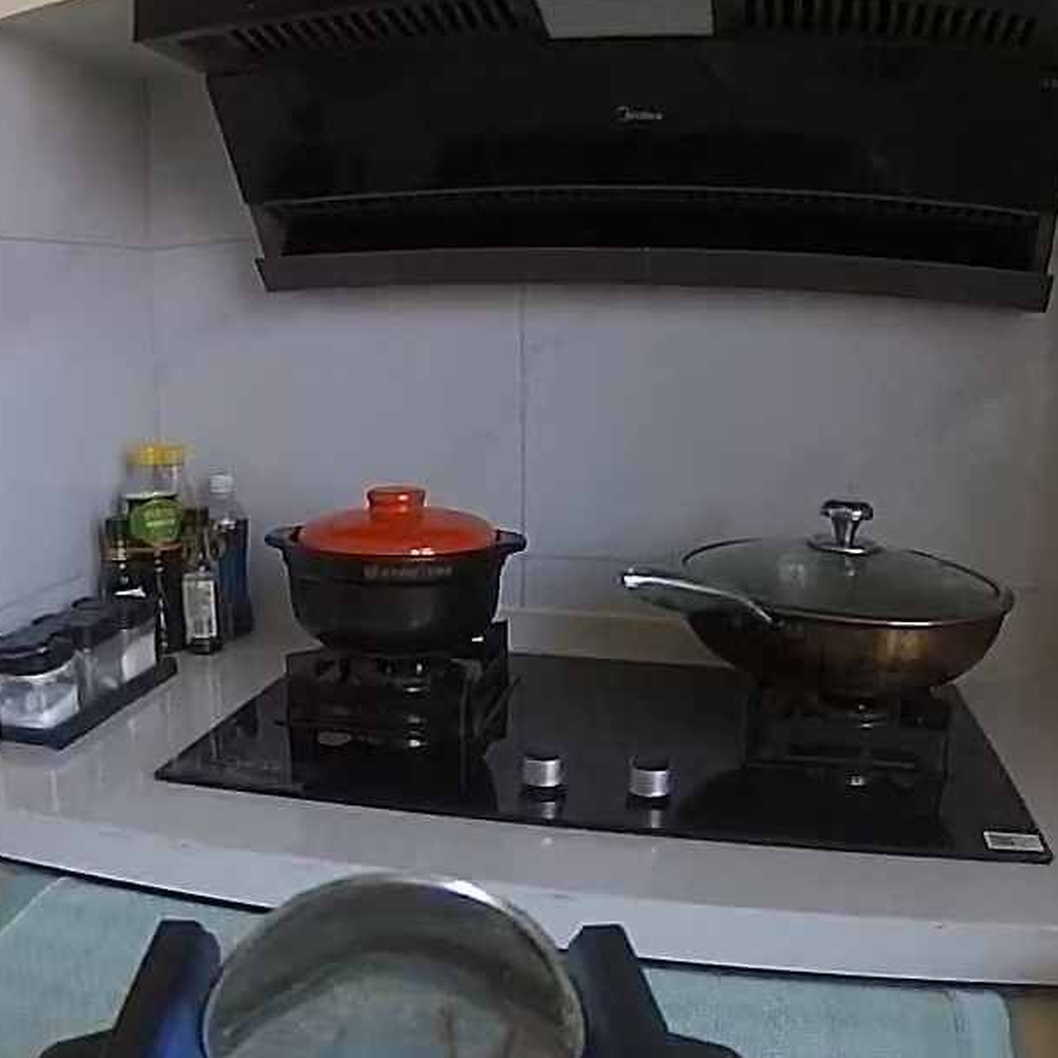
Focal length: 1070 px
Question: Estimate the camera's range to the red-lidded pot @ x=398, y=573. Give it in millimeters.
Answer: roughly 948 mm

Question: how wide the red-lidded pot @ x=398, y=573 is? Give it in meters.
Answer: roughly 0.214 m

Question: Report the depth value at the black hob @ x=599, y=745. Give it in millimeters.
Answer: roughly 958 mm

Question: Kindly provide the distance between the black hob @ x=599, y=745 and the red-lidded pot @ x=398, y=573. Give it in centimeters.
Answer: roughly 24.1 cm

